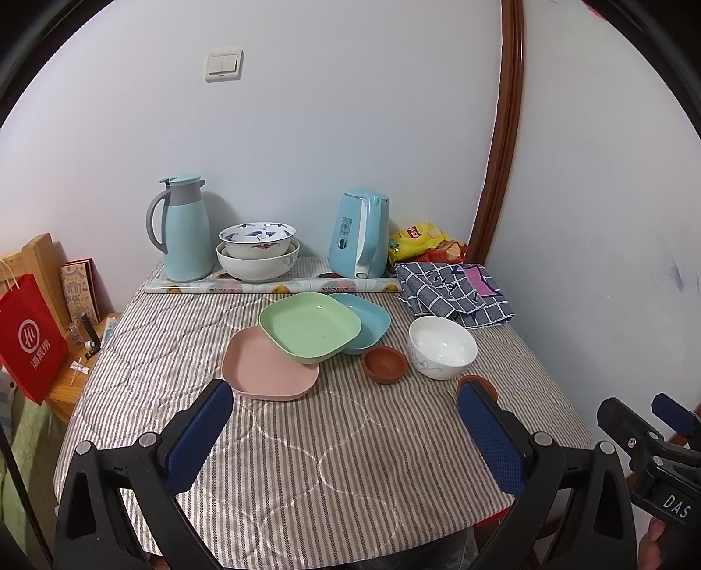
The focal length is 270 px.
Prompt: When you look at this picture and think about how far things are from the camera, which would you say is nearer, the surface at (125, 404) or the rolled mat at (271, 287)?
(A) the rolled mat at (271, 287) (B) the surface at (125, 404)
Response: B

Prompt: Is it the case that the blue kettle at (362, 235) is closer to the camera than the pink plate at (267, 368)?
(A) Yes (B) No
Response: B

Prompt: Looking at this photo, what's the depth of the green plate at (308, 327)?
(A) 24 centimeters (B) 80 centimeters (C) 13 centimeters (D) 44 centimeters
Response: D

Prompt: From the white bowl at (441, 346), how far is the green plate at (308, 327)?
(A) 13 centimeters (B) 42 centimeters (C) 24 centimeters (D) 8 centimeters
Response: C

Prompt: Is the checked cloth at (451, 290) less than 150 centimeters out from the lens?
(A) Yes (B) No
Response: A

